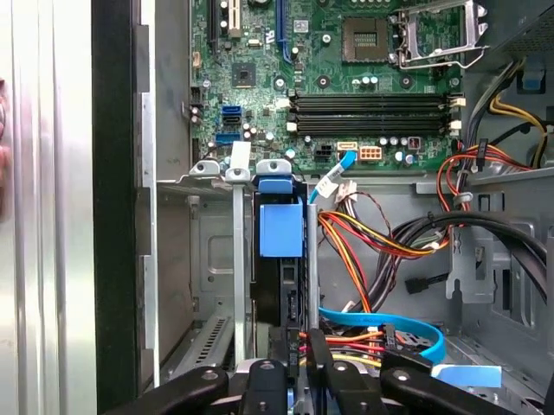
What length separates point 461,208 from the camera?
29.1cm

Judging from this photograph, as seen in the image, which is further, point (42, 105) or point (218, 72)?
point (42, 105)

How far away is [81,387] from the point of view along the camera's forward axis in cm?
33.2

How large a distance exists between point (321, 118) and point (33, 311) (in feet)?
1.09

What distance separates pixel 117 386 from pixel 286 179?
0.12 m

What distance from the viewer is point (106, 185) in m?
0.15

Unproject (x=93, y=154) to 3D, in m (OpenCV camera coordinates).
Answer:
(-0.083, -0.026, 0.154)

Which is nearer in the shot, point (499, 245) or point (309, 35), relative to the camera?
point (499, 245)

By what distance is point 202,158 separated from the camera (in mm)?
297

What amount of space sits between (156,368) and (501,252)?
0.923ft

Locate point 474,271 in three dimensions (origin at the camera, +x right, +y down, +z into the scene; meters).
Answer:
(0.155, 0.047, 0.266)

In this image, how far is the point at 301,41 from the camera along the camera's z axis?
30.8 cm

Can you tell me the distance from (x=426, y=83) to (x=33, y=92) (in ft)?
1.23

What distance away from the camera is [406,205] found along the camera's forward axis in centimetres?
31.9

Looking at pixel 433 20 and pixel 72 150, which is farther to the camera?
pixel 72 150

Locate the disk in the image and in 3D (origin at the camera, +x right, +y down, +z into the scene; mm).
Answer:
(279, 286), at (1, 38, 174)

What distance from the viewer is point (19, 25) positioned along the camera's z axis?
12.96 inches

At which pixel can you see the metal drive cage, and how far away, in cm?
(235,260), 17.3 cm

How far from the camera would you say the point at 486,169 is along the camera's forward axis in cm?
26.9
